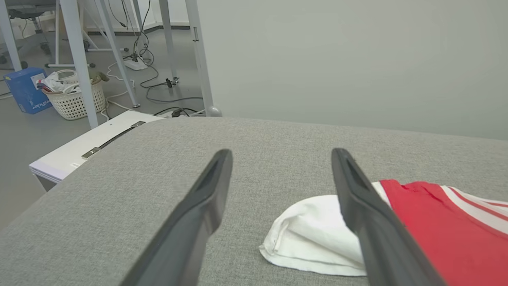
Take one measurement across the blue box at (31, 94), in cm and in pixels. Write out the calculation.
Physical span ≈ 20.3 cm
Opposite edges: (22, 70), (38, 111)
Span in the image = √((38 - 22)² + (111 - 70)²) = 44 px
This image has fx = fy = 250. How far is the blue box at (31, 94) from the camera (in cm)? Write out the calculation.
Depth = focal length × physical span / span in the image = 250 × 20.3 / 44 = 115.3 cm
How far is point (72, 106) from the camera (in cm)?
112.0
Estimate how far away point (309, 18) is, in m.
0.518
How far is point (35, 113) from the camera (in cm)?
123.5
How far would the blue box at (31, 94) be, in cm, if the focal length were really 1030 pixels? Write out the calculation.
Depth = focal length × physical span / span in the image = 1030 × 20.3 / 44 = 475.2 cm
